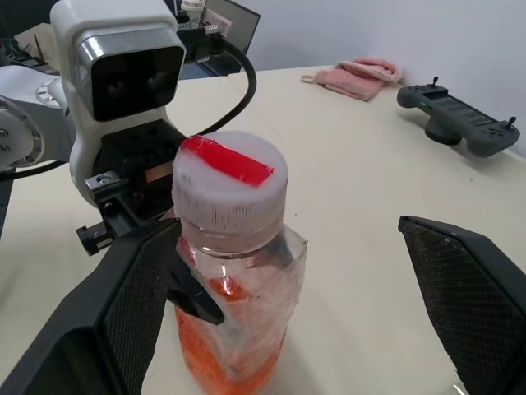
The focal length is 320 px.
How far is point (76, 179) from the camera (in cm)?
17.6
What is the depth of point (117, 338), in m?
0.061
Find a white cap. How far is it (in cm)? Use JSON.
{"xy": [228, 216], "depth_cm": 10.5}
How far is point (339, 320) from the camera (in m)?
0.302
